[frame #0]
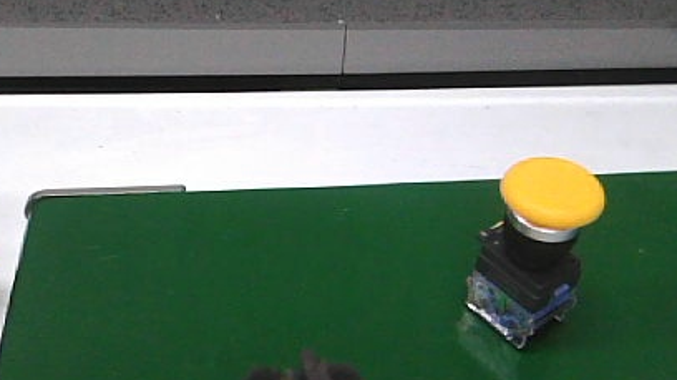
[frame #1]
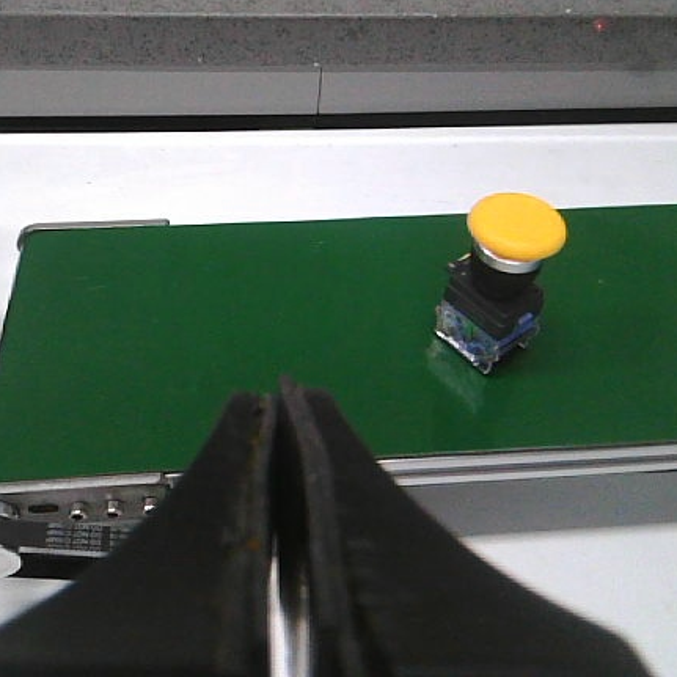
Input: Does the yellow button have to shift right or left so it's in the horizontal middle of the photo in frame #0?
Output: Left
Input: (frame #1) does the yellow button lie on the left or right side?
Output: Right
